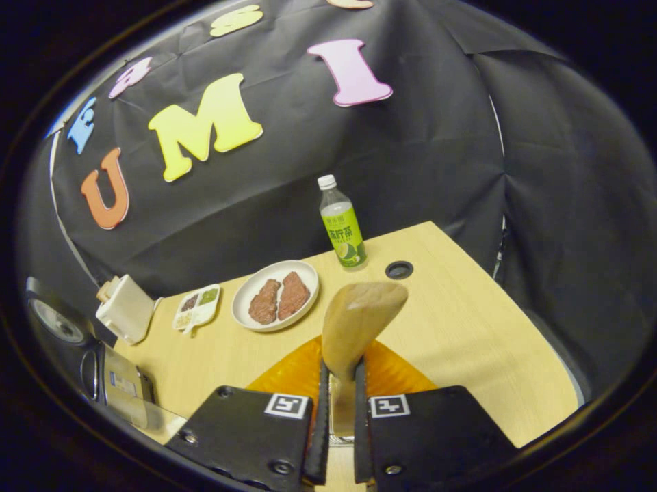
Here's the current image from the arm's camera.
which one closer to camera, the spot at pixel (212, 338) or the light wooden spoon near (357, 321)?
Answer:
The light wooden spoon near (357, 321) is in front.
which one closer to camera, the spot at pixel (503, 157) or the spot at pixel (248, 292)?
Answer:
The spot at pixel (248, 292) is in front.
which one closer to camera, the spot at pixel (449, 126) or the spot at pixel (518, 290)?
Answer:
The spot at pixel (449, 126) is in front.
Quick sanity check: the spot at pixel (380, 107) more than 23 cm out from the camera?
Answer:
yes
Give me the range from the camera to the spot at pixel (298, 115). I need it in cm.
Answer:
I'd estimate 51.3 cm.
What distance is there between the spot at pixel (298, 115) and the light wooden spoon near (357, 321) (cm)?
Answer:
Around 63.5 cm.
